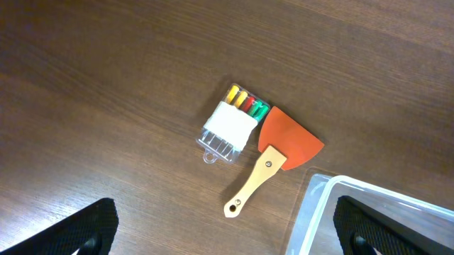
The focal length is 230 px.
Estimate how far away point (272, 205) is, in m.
0.367
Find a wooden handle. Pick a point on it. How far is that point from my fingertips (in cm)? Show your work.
Where the fingertips would meet: pixel (225, 209), depth ≈ 9.5 cm
Wooden handle: pixel (272, 159), depth ≈ 35.6 cm
Forward = object depth - fingertip depth = 35.6 - 9.5 = 26.1 cm
Right of the fingertips ≈ 6.9 cm
Down from the fingertips ≈ 1.5 cm
Total distance = √(forward² + right² + down²) = √(26.1² + 6.9² + 1.5²) = 27.0 cm
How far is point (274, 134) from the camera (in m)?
0.360
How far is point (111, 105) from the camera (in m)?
0.393
